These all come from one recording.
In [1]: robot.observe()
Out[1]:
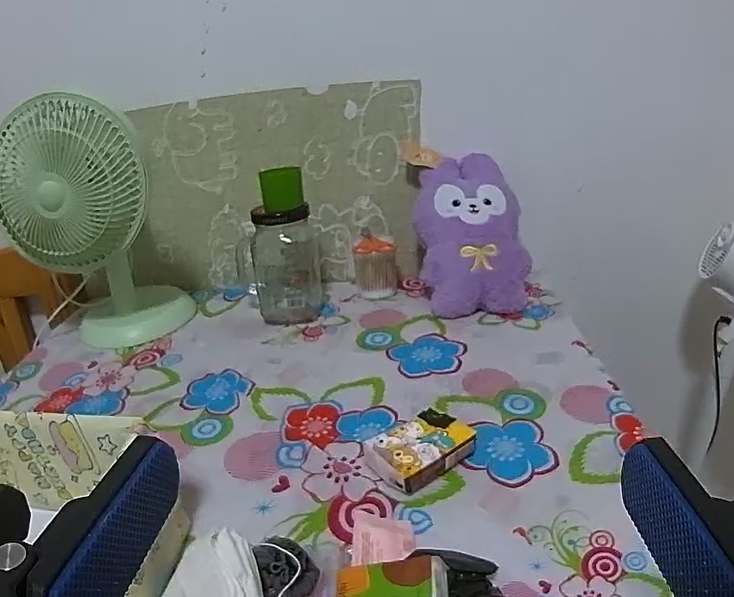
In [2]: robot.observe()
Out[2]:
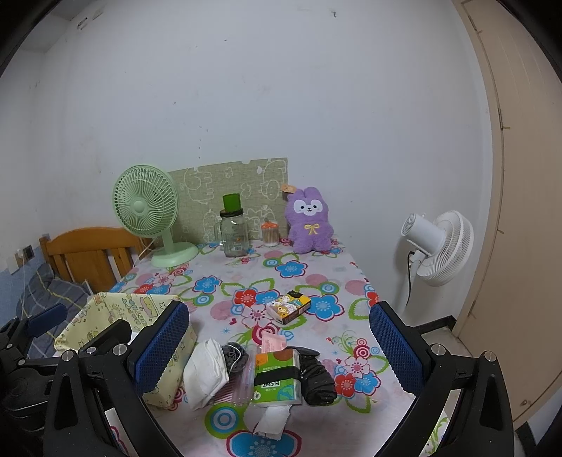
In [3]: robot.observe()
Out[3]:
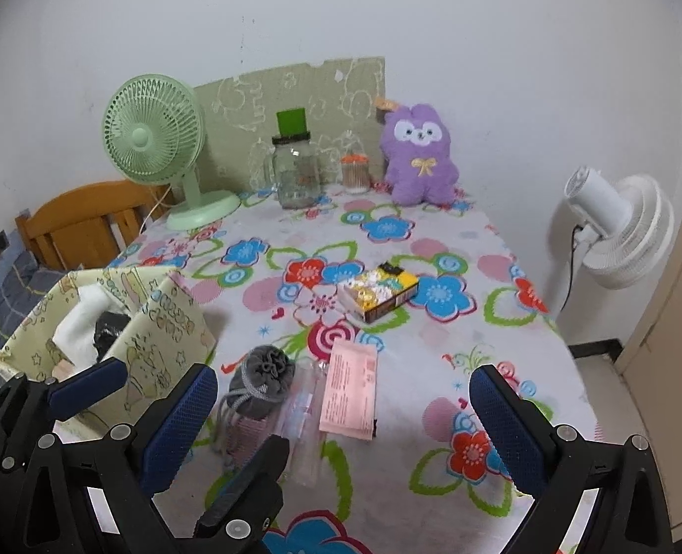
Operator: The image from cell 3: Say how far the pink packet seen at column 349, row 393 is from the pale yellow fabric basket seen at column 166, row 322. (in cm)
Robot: Roughly 15.6 centimeters
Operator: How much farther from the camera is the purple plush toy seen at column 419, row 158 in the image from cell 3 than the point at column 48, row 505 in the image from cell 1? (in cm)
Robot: 17.0 centimeters
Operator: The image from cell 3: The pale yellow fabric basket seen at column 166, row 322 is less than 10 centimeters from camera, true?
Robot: No
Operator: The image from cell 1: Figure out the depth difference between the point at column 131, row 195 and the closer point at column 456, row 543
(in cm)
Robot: Roughly 23.0 centimeters
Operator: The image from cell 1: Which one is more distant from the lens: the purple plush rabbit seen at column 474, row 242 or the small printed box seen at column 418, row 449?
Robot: The purple plush rabbit
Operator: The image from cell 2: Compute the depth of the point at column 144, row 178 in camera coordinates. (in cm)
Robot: Roughly 48.2 centimeters
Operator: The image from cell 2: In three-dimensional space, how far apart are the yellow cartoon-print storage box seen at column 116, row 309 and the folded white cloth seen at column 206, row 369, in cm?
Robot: Roughly 23.8 centimeters
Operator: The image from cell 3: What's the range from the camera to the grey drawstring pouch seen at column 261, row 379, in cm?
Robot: Roughly 20.1 centimeters
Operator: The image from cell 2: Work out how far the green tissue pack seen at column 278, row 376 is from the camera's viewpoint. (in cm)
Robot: Roughly 22.0 centimeters
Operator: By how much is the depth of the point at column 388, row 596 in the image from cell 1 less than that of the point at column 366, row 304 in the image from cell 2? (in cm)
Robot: 16.8 centimeters
